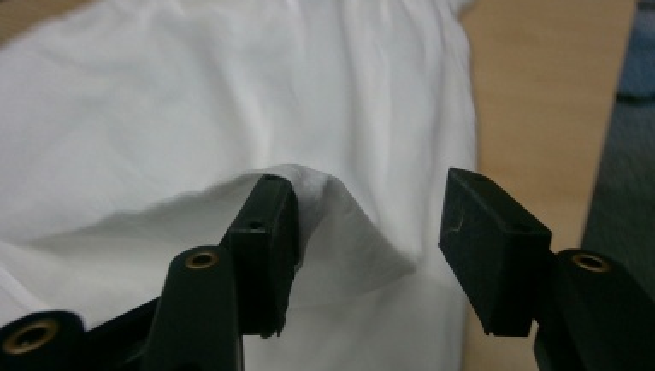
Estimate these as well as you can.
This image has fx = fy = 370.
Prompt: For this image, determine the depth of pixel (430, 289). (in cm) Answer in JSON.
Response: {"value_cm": 17.6}

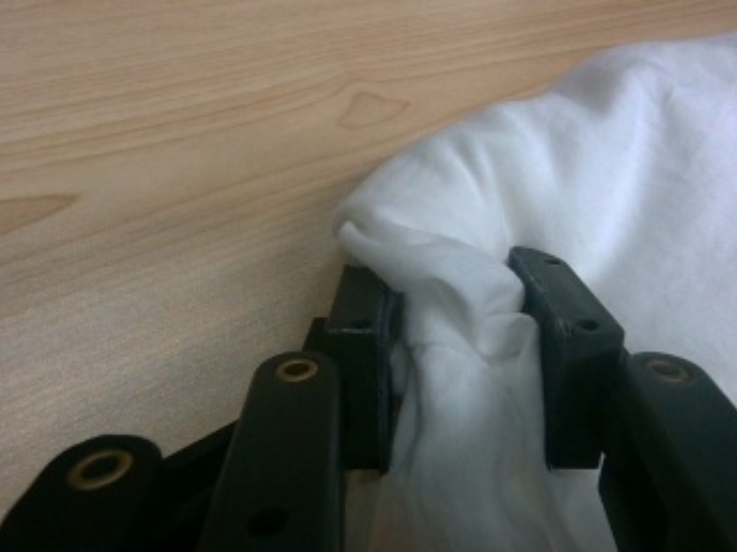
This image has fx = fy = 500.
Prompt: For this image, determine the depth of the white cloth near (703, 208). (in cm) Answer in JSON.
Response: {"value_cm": 11.7}

